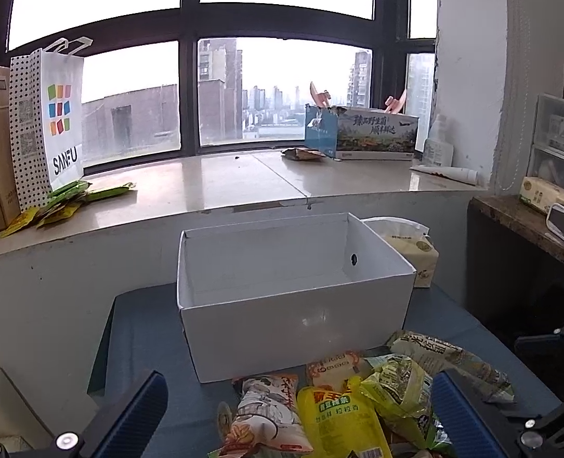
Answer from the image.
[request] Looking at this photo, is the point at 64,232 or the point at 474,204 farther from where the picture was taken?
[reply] The point at 474,204.
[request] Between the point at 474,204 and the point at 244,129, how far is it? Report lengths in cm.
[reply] 77.4cm.
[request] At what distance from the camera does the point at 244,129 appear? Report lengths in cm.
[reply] 108.5cm.
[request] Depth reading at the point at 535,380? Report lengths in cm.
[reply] 31.8cm.
